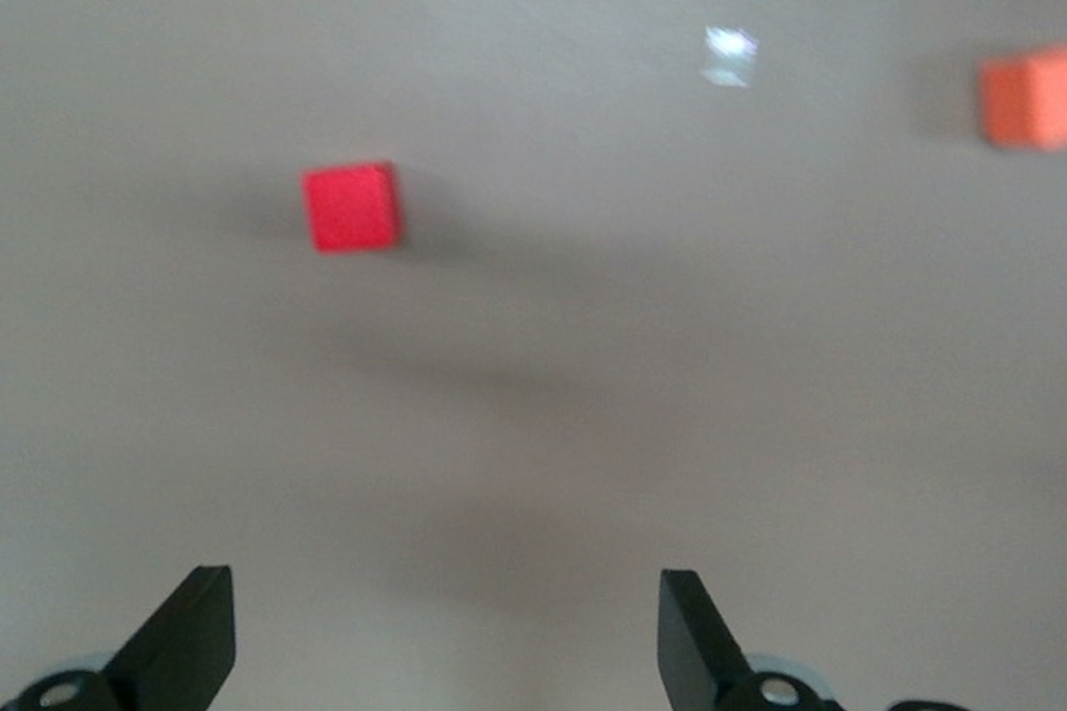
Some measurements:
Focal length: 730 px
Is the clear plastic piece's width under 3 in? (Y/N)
Y
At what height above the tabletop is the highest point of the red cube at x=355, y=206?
The top of the red cube at x=355, y=206 is 1.9 in above the tabletop.
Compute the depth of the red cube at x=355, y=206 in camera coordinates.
The z-distance from the camera to the red cube at x=355, y=206 is 17.2 in.
